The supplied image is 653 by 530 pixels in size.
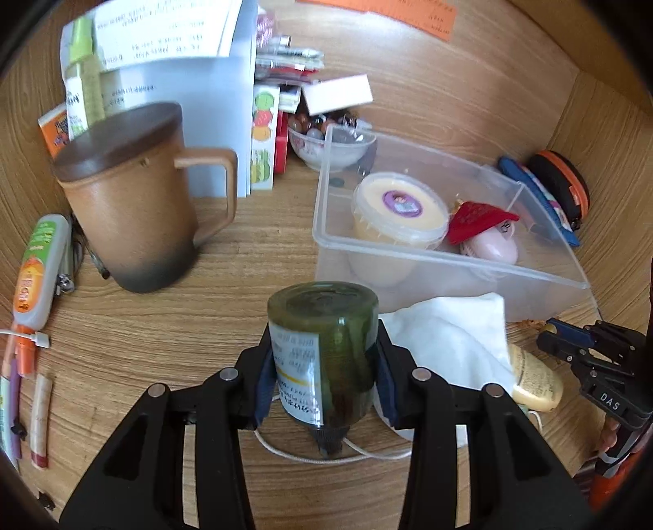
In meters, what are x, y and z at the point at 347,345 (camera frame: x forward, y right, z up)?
(0.079, 0.007, -0.027)

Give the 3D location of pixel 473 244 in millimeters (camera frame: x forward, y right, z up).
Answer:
(209, 140, 19)

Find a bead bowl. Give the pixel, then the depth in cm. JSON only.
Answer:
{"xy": [308, 148], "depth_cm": 24.9}

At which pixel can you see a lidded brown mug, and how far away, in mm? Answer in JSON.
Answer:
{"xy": [135, 196], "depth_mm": 99}

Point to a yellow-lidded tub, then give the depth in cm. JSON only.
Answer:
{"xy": [398, 208], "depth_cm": 15.7}

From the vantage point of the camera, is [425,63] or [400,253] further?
[425,63]

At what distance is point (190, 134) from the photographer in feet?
0.603

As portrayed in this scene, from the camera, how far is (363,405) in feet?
0.283

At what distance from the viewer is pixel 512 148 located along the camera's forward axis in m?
0.348

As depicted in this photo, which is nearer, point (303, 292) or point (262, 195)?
point (303, 292)

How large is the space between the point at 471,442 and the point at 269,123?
10.08 inches

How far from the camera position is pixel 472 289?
14.5cm

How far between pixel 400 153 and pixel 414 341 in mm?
190

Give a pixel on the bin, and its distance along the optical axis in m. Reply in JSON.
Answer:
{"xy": [449, 269], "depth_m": 0.127}

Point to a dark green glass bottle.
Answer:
(327, 351)

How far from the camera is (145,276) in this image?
0.138 meters

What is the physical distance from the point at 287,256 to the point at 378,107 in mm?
260

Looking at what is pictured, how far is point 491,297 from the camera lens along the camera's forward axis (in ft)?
0.469

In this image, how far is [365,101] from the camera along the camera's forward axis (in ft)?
0.751

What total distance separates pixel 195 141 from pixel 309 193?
0.430 ft

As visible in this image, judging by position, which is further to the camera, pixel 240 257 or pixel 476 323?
pixel 240 257

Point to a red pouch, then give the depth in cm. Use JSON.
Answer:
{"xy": [478, 218], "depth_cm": 20.9}

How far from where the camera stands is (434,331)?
0.124m
